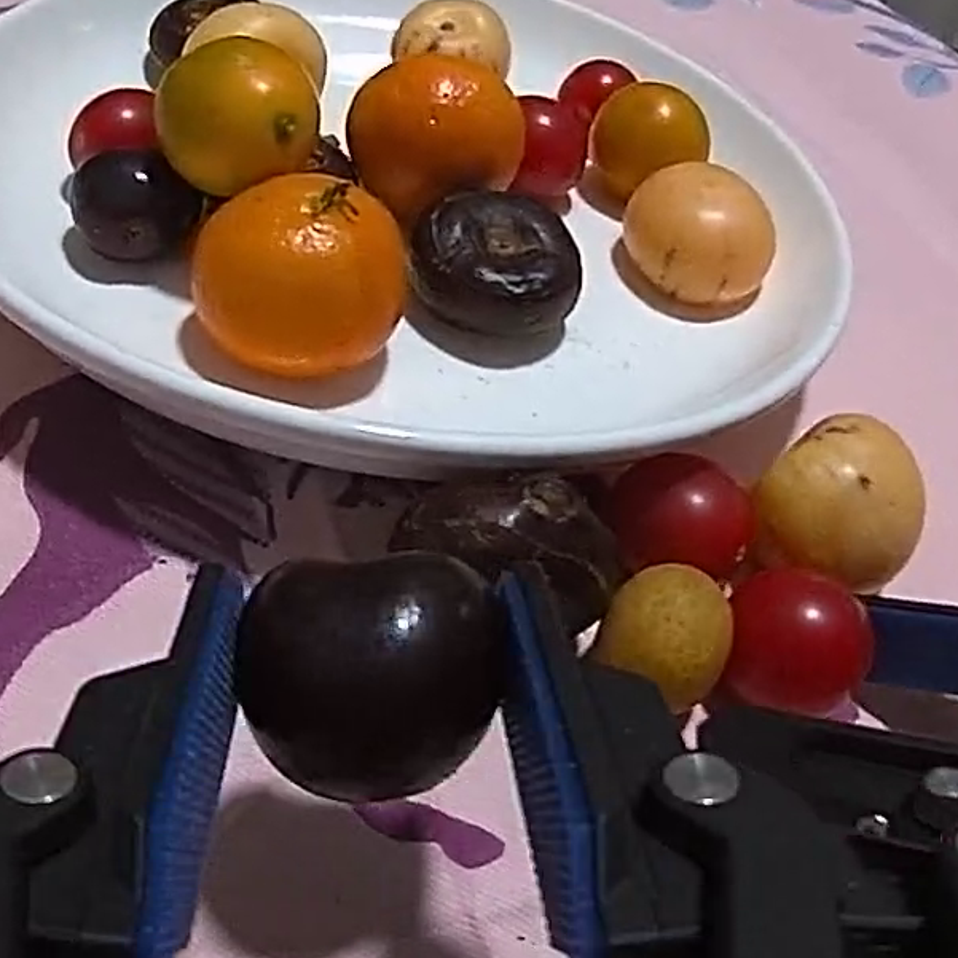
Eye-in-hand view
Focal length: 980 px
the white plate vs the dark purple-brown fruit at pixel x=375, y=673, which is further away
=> white plate
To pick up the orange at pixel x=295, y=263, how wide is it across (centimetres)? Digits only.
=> 4.4
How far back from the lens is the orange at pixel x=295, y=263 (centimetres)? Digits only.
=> 19.4
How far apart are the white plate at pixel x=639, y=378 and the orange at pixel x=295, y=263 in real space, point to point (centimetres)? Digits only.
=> 9.3
